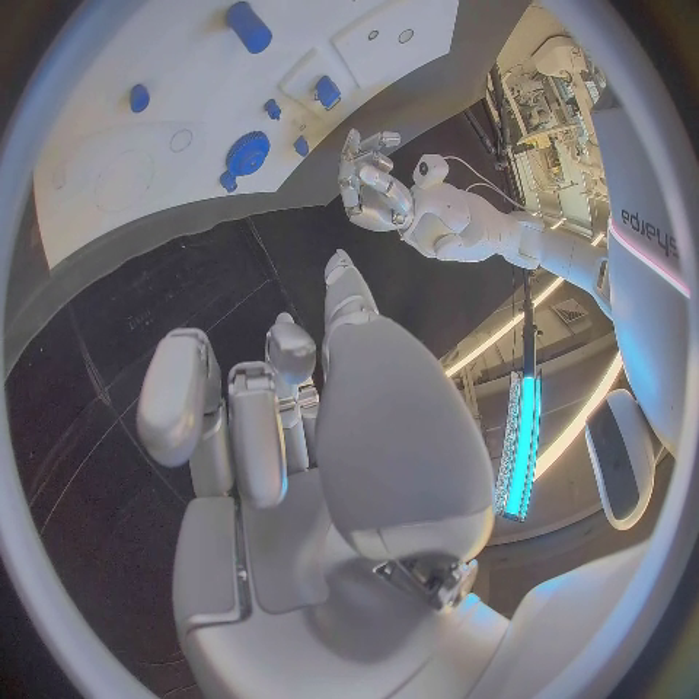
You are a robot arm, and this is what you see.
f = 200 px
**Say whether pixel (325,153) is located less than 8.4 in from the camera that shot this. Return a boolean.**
false

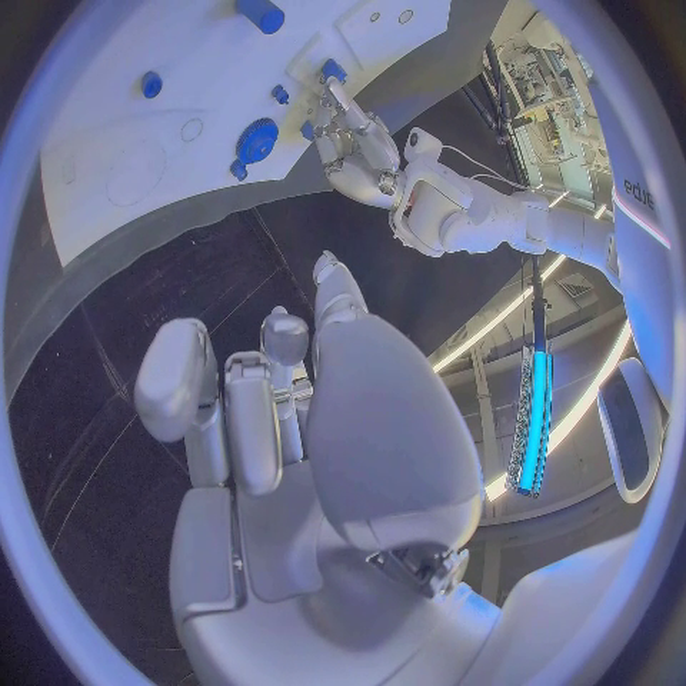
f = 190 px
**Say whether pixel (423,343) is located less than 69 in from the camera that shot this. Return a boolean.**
true

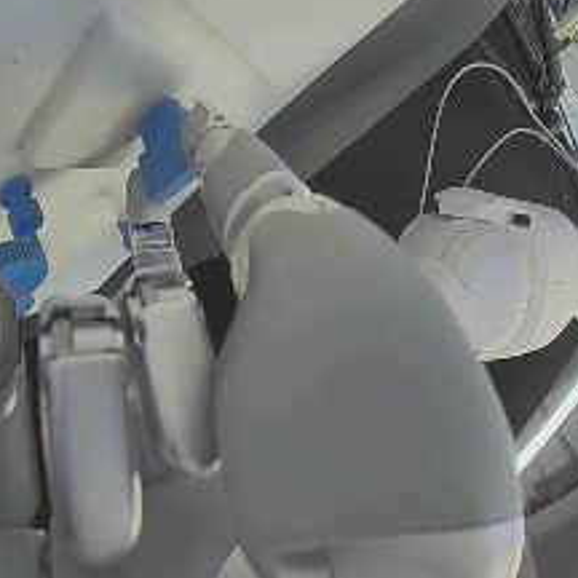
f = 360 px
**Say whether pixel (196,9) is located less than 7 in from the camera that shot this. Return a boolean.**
true

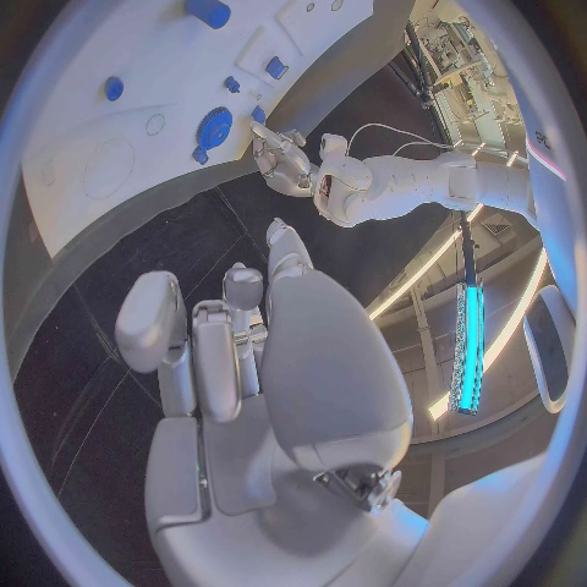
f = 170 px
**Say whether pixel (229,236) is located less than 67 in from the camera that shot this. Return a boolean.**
true

